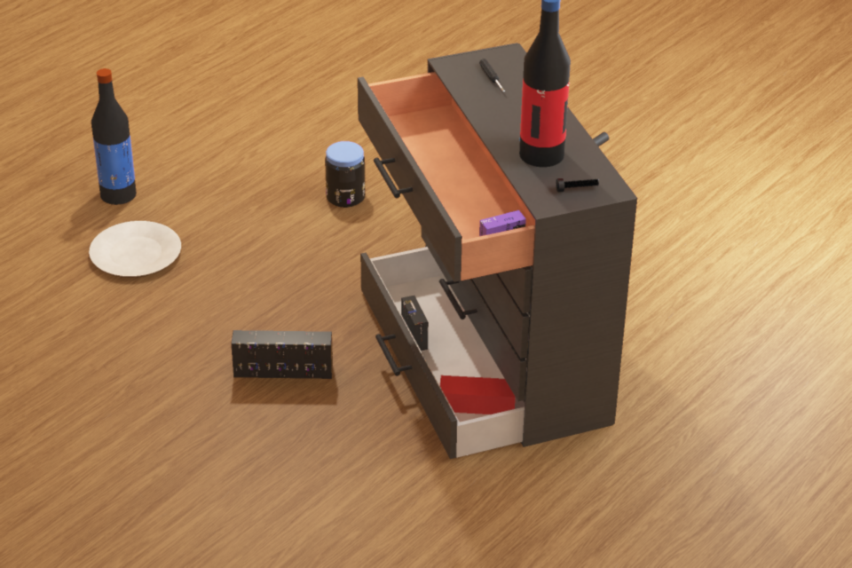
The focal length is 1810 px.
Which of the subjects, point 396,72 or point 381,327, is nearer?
point 381,327

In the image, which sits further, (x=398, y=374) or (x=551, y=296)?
(x=398, y=374)

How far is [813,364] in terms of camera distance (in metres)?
3.415

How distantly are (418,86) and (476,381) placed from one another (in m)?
0.548

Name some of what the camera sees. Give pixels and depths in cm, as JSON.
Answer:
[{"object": "bolt", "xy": [574, 184], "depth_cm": 297.2}]

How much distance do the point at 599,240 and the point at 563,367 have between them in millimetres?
269

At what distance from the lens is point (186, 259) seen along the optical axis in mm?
3650

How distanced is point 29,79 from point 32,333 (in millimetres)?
923

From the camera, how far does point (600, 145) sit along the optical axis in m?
3.884

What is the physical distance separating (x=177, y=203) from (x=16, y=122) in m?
0.493

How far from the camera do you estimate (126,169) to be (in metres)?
3.753

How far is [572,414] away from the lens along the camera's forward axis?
3.223 meters

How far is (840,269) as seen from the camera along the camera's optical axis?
3.644 m

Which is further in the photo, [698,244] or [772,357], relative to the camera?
[698,244]

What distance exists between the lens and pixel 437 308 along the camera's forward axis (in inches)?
138.69

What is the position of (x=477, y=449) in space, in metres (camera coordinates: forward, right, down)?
(3.207, 0.092, 0.293)

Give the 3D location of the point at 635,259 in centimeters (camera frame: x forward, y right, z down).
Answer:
(366.4, 42.3, -4.9)

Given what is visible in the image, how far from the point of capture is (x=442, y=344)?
3.437 metres
